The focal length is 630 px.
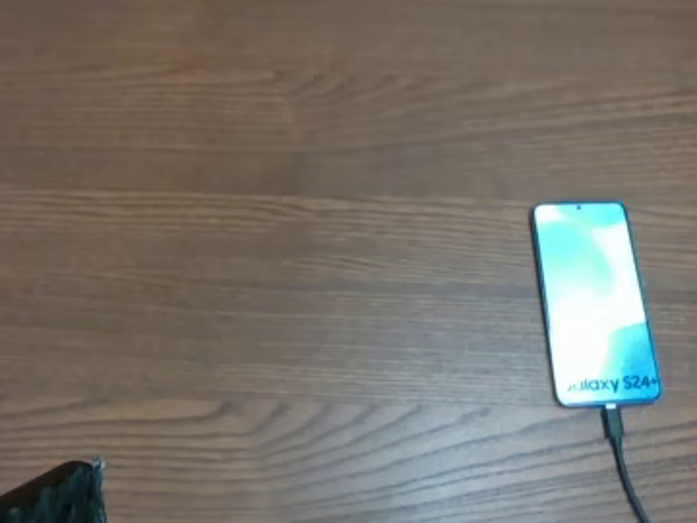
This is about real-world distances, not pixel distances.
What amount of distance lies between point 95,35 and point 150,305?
260 mm

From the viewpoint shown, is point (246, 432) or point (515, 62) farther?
point (515, 62)

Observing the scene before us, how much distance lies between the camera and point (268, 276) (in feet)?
1.56

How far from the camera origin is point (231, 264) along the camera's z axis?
1.579 feet

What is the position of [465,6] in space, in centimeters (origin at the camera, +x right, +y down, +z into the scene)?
(10.9, -23.4, 57.5)

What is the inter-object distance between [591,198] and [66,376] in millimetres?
413

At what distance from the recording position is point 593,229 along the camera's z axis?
47.2cm

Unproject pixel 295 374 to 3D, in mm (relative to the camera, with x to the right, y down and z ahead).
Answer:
(-36, 79, 446)

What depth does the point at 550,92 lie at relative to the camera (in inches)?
21.03

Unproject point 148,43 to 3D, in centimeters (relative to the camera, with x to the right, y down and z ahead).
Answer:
(-17.2, -18.9, 56.7)

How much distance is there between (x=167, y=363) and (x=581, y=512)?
0.30 metres

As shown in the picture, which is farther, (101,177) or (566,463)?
(101,177)

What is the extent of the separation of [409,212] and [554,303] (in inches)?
5.16

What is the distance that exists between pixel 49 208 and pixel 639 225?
460 millimetres

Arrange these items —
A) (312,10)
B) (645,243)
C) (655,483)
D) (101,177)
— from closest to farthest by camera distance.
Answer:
(655,483), (645,243), (101,177), (312,10)

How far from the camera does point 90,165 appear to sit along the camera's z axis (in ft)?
1.71

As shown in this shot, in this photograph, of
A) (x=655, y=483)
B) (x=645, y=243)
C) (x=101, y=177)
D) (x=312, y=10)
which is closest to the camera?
(x=655, y=483)

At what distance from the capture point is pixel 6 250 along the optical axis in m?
0.49

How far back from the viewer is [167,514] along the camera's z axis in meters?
0.41

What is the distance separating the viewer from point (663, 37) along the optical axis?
1.818 feet

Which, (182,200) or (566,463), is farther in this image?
(182,200)

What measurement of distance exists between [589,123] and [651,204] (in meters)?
0.09

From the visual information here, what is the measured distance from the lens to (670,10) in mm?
566
